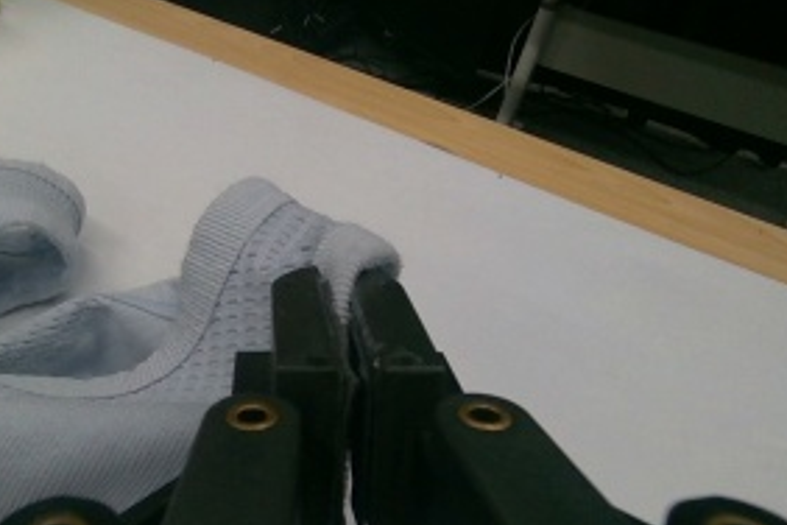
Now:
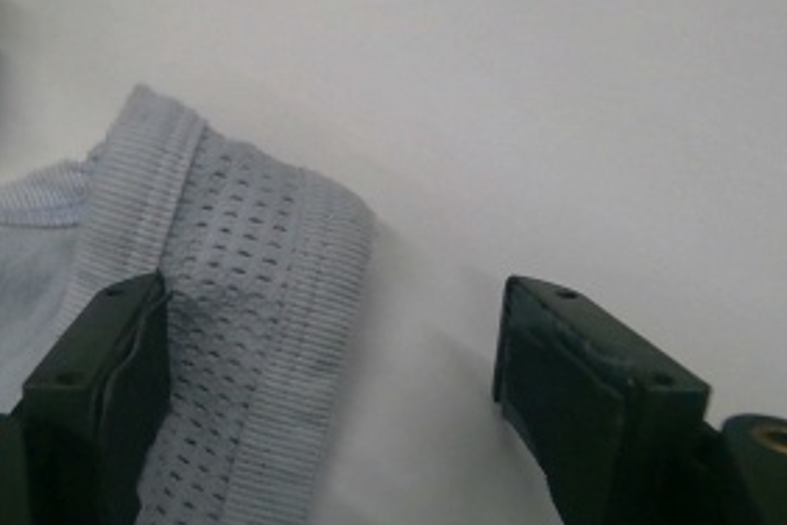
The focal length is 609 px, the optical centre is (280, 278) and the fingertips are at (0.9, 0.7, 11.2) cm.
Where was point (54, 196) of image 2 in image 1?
[154, 297]
